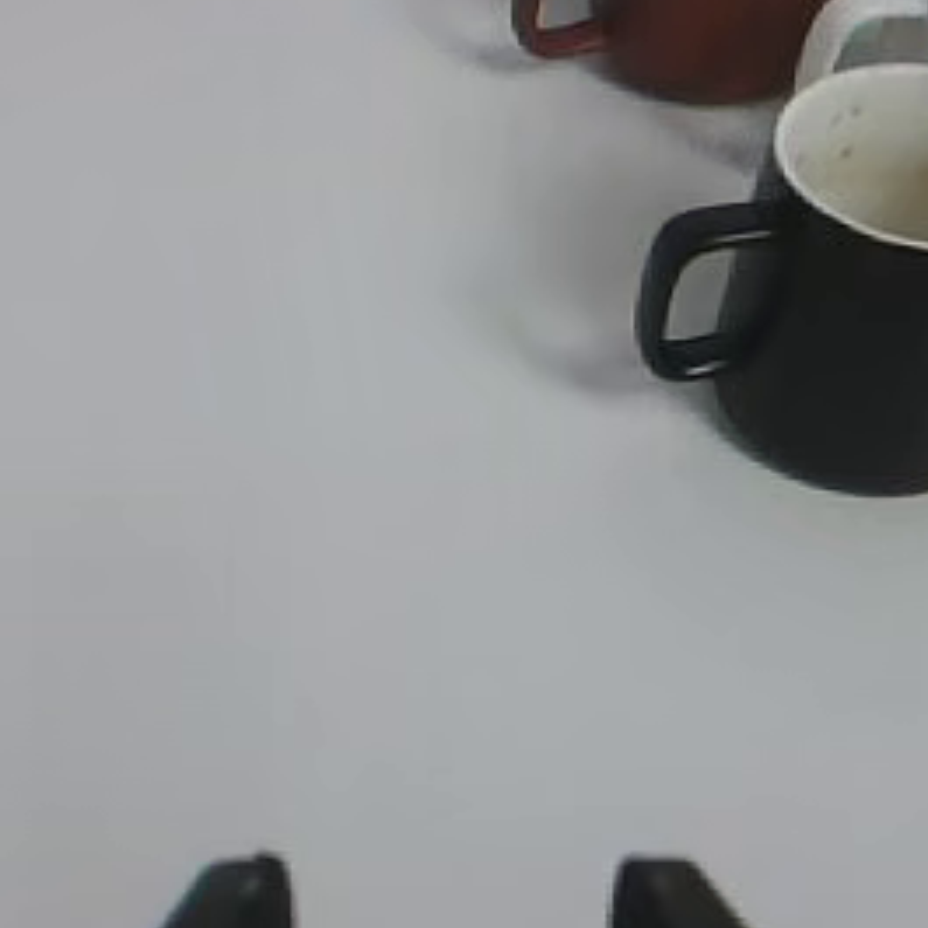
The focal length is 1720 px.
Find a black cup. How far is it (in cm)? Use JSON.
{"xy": [905, 278], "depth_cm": 43.1}
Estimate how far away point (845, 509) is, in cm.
48.2
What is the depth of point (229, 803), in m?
0.411
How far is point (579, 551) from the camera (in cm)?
46.9
